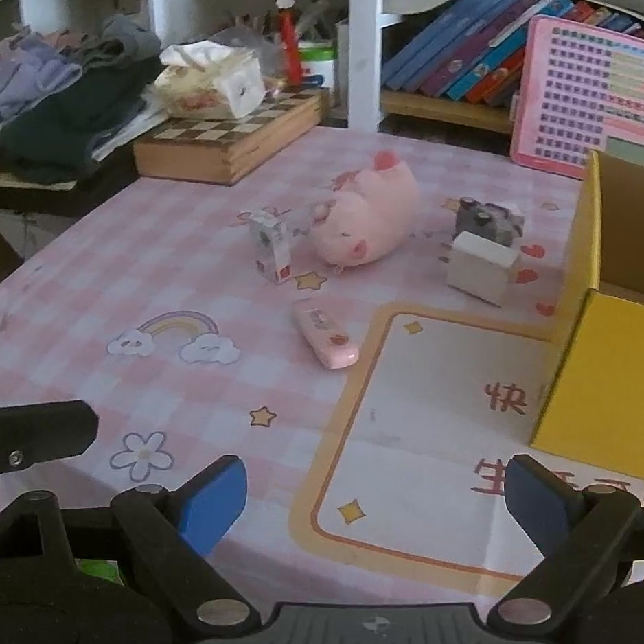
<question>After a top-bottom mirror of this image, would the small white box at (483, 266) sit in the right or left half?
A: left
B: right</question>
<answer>B</answer>
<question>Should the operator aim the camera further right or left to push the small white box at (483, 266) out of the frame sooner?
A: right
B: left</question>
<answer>B</answer>
